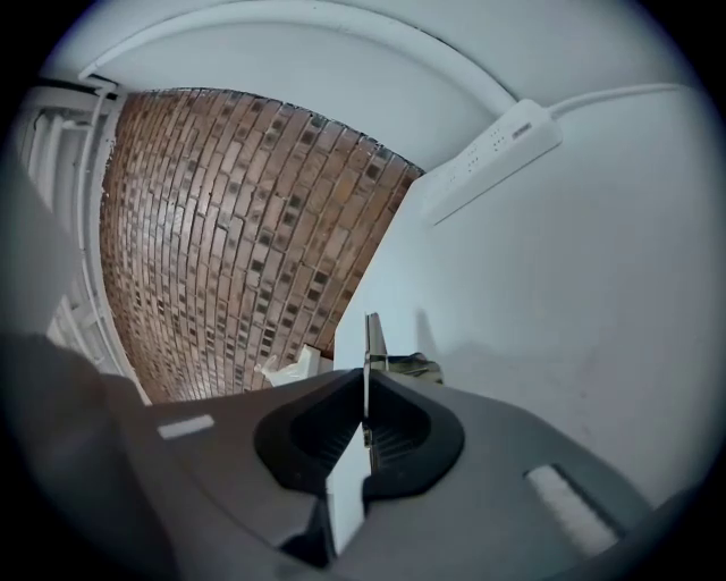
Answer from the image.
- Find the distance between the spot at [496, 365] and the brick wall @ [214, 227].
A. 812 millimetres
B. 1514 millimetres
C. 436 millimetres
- A. 812 millimetres
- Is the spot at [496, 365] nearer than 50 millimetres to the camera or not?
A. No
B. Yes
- A. No
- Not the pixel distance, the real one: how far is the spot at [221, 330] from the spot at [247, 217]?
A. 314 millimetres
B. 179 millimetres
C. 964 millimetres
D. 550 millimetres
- D. 550 millimetres
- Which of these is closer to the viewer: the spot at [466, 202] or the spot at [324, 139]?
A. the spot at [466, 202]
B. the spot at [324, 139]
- A. the spot at [466, 202]
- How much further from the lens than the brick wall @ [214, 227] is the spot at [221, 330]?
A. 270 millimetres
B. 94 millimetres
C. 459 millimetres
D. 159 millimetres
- D. 159 millimetres
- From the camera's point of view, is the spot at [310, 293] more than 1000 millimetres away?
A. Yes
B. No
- B. No
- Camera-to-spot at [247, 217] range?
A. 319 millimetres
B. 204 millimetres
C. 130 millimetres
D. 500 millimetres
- D. 500 millimetres
